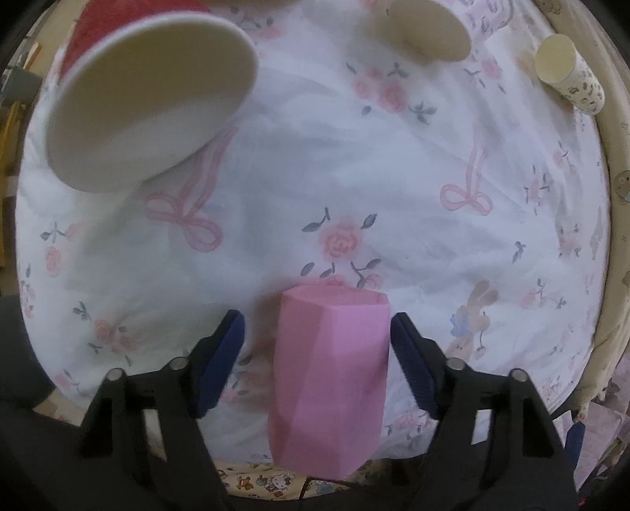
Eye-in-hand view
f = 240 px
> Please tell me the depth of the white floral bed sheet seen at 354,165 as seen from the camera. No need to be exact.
Looks like 5 inches.
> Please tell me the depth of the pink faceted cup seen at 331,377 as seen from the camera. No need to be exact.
Looks like 3 inches.
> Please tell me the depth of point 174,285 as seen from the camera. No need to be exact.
Looks like 4 inches.
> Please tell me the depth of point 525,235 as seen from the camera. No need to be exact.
Looks like 6 inches.
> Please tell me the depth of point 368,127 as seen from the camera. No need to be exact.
Looks like 4 inches.
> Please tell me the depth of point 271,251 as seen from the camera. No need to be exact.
Looks like 5 inches.
